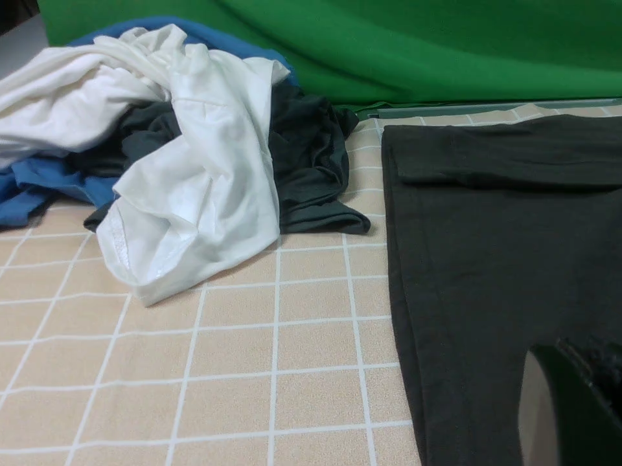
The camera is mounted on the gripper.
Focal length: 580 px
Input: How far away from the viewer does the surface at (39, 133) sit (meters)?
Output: 0.461
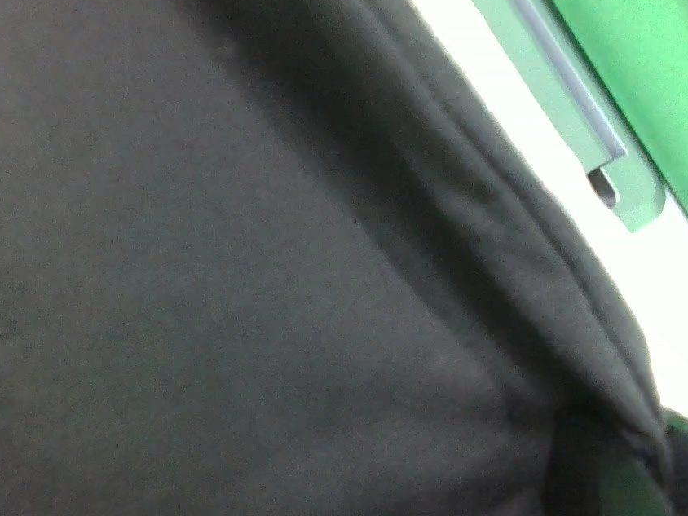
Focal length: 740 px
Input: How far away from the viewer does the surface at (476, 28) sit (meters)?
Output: 0.206
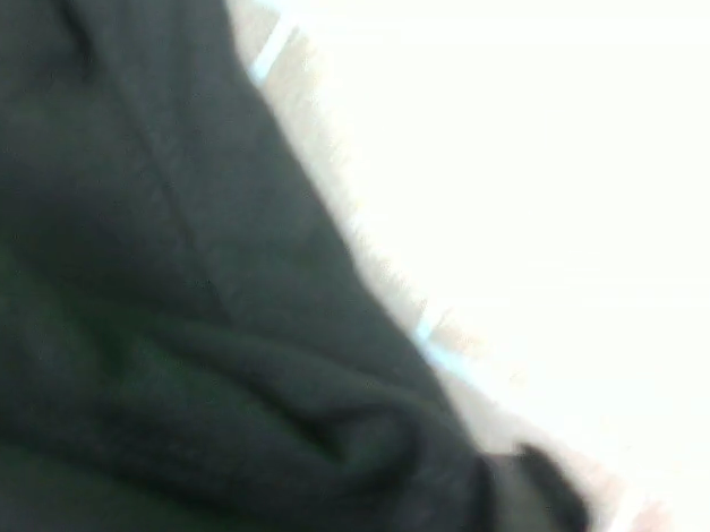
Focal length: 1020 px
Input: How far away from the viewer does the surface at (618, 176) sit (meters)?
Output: 0.174
